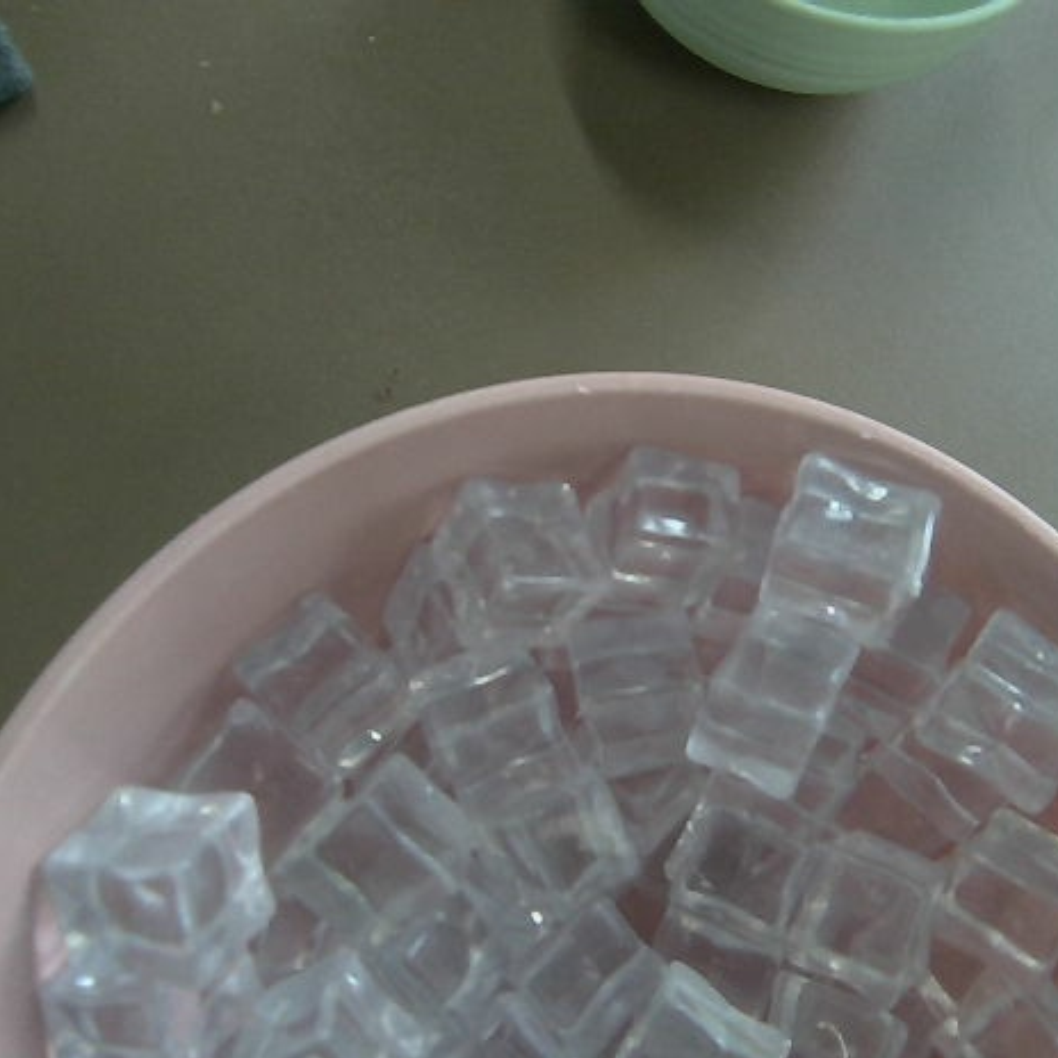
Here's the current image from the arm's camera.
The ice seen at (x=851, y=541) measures 2.5cm across.
